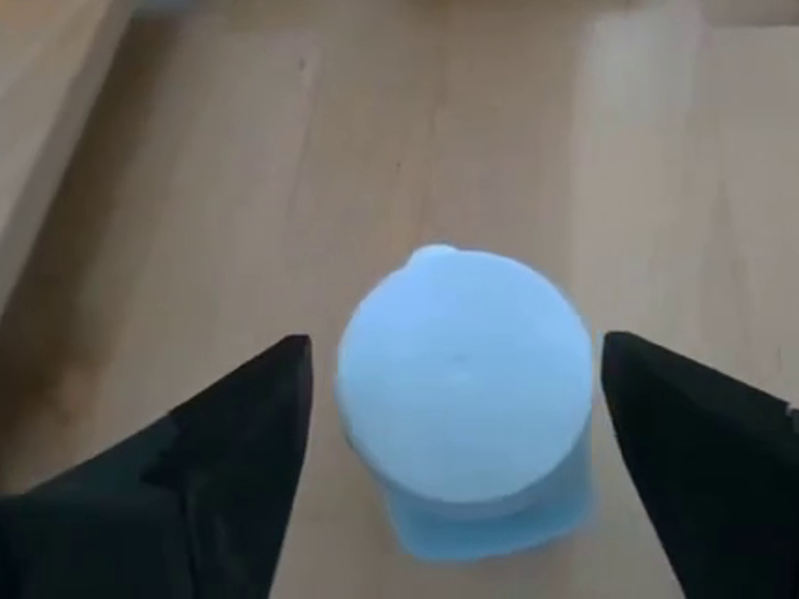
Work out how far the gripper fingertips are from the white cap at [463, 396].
2.6 cm
